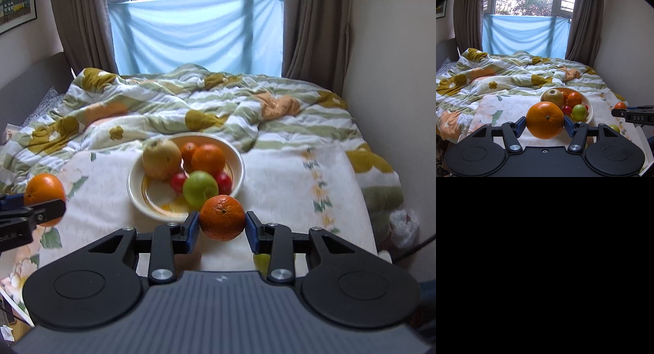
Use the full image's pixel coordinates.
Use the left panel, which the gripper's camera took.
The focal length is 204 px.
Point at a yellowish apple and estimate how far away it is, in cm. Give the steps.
Pixel: (162, 159)
Endpoints: (161, 139), (161, 180)
Size in the image = 180 − 139 = 41 px
True size ≈ 6.8 cm
Depth = focal length × true size ÷ size in the image = 204 × 6.8 ÷ 41 = 33.8 cm
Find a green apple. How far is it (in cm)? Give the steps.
Pixel: (200, 188)
Endpoints: (185, 200), (212, 176)
Size in the image = √((212 − 185)² + (200 − 176)²) = 36 px
True size ≈ 5.1 cm
Depth = focal length × true size ÷ size in the image = 204 × 5.1 ÷ 36 = 28.9 cm
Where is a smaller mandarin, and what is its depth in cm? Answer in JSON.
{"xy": [222, 218], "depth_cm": 12.3}
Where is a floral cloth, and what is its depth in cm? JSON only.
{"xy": [286, 177], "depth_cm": 35.1}
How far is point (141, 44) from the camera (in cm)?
127.6
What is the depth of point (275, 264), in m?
0.063
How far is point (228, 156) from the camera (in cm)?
36.1
